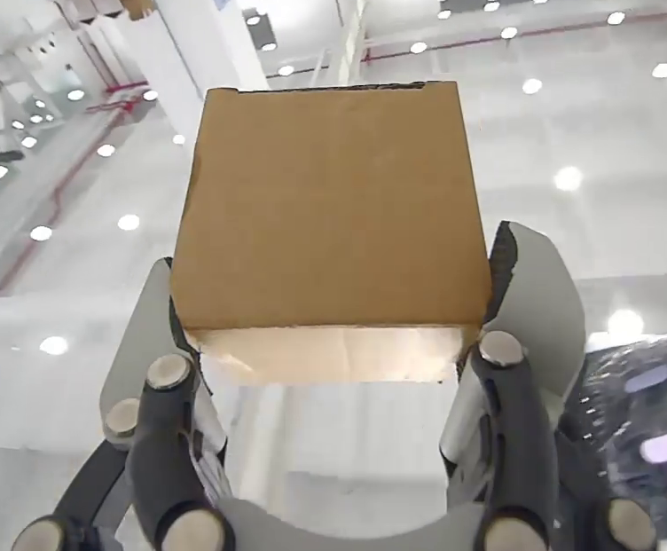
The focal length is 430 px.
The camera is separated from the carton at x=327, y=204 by 11 centimeters.
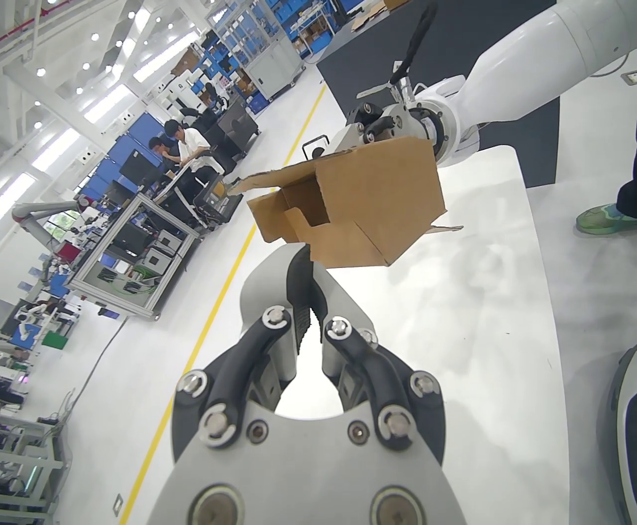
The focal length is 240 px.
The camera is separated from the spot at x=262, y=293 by 10 centimeters.
